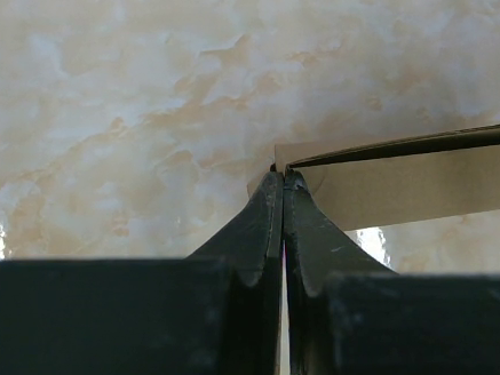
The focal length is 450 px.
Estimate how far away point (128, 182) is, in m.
0.222
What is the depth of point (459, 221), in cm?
24.8
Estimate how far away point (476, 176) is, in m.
0.160
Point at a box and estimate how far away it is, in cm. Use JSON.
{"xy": [365, 182], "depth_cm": 15.2}
